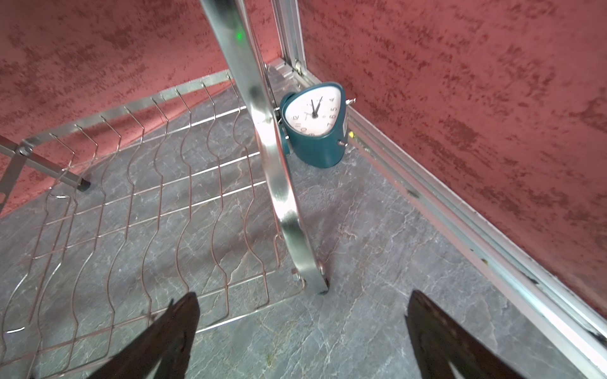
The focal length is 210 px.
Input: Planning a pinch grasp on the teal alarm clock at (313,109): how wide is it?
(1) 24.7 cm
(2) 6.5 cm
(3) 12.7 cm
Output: (2)
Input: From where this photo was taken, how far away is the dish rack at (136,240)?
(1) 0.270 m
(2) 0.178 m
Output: (1)
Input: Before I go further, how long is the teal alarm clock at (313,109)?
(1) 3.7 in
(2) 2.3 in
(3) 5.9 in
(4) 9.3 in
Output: (1)
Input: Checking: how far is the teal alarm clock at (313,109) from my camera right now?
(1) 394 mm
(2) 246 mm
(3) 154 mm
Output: (2)
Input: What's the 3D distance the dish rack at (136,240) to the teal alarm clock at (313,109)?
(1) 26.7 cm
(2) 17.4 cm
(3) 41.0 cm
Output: (1)
